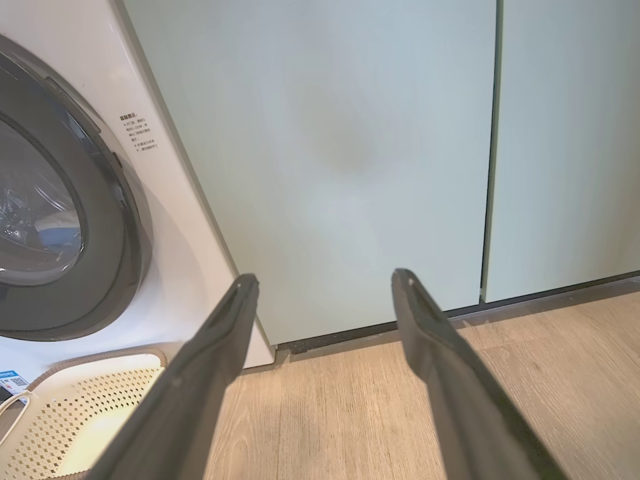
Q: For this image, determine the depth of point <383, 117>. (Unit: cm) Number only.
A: 42.7
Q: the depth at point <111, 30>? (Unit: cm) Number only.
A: 35.4
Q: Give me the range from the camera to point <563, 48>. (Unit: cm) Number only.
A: 39.0
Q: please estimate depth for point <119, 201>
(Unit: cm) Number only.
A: 42.3
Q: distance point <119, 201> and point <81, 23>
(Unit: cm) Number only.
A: 20.3
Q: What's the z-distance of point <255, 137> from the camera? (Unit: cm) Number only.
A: 43.1
